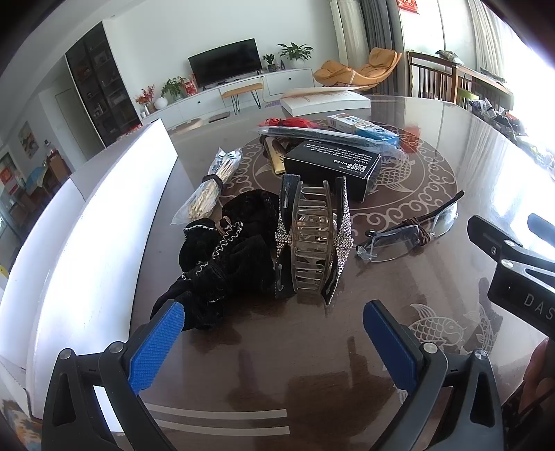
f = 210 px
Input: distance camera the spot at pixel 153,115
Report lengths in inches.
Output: The camera is 90.6 inches from the spot at pixel 153,115.
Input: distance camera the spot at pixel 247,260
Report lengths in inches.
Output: The camera is 5.9 inches from the spot at pixel 247,260.
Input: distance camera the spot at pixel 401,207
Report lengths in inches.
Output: The camera is 8.0 inches from the spot at pixel 401,207.
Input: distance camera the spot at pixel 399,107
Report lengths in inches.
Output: The camera is 16.4 inches from the spot at pixel 399,107.
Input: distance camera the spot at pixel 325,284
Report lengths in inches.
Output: The camera is 5.9 inches from the spot at pixel 325,284.
